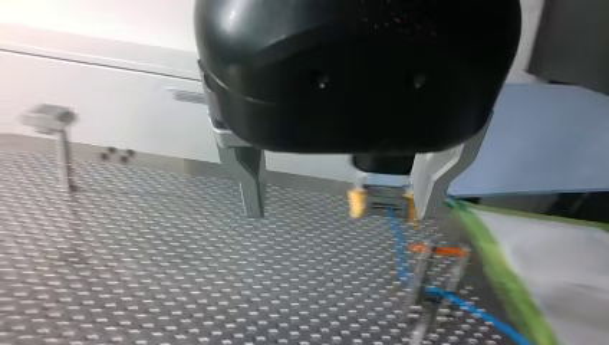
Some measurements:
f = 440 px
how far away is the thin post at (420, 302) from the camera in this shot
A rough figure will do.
29 cm
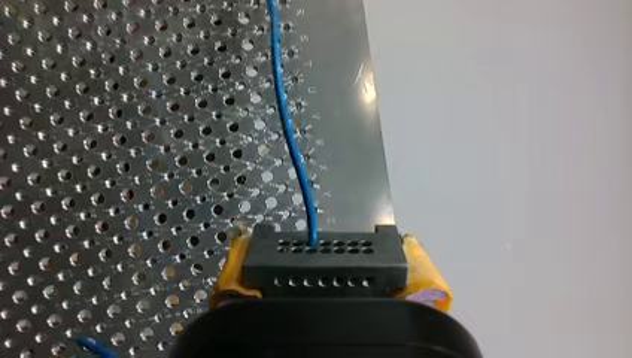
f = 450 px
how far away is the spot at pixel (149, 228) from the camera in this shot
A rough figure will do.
32 cm
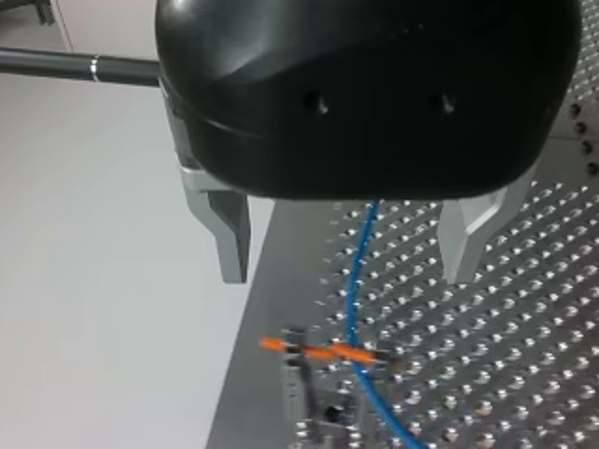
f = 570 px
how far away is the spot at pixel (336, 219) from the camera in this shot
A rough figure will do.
44 cm
